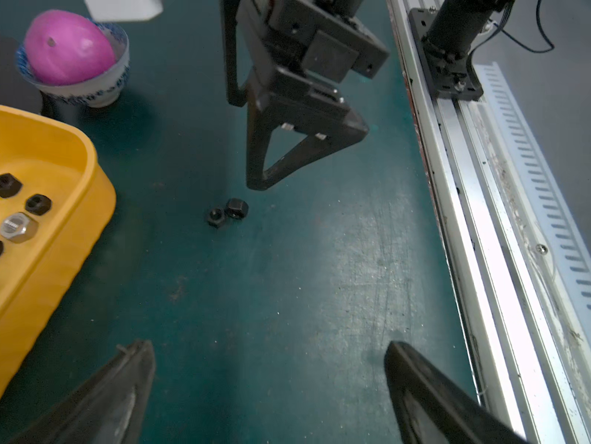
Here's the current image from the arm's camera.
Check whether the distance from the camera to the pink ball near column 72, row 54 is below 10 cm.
Nope.

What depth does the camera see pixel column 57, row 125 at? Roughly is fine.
19 cm.

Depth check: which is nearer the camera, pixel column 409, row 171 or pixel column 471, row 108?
Pixel column 409, row 171.

